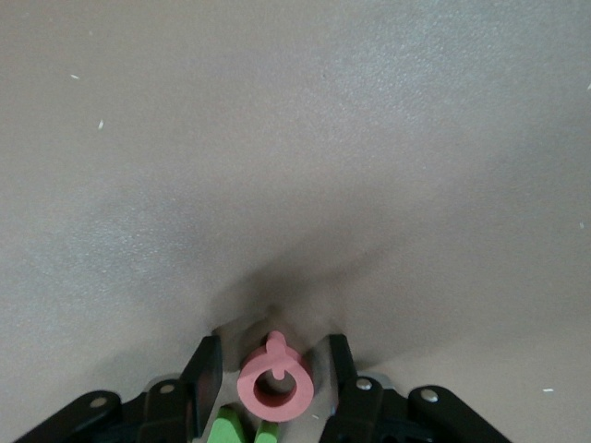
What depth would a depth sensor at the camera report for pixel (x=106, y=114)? Approx. 14.1 cm.
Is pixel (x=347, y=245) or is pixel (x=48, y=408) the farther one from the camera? Pixel (x=48, y=408).
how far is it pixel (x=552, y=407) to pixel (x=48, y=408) Approx. 23.1 cm.
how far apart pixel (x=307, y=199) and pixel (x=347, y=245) Approx. 2.5 cm.
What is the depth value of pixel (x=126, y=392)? Approx. 16.5 cm.
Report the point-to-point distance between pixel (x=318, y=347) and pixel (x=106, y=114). Approx. 13.0 cm.
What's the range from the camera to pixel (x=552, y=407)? Approx. 15.5 cm.
